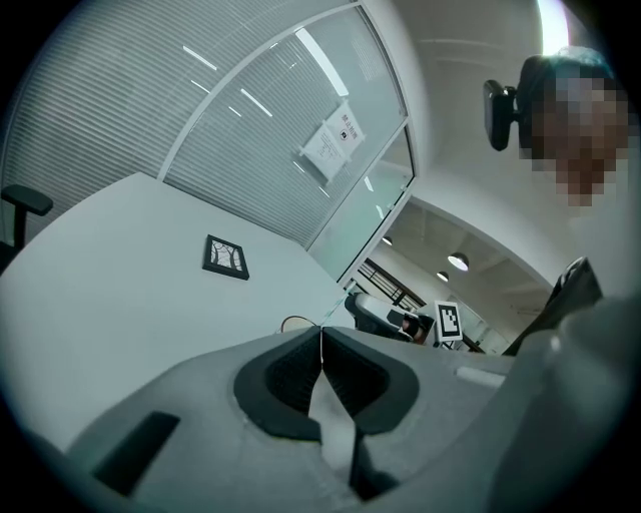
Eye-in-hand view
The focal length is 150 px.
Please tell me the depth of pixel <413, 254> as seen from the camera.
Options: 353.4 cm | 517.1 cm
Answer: 517.1 cm
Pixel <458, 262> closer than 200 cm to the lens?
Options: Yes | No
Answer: No
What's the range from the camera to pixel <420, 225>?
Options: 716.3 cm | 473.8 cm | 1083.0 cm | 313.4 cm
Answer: 473.8 cm
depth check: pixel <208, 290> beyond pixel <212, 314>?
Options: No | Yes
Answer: Yes
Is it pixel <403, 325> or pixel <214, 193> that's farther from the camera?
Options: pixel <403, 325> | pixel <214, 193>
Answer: pixel <214, 193>
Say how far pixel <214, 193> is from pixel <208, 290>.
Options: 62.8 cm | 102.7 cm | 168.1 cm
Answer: 62.8 cm
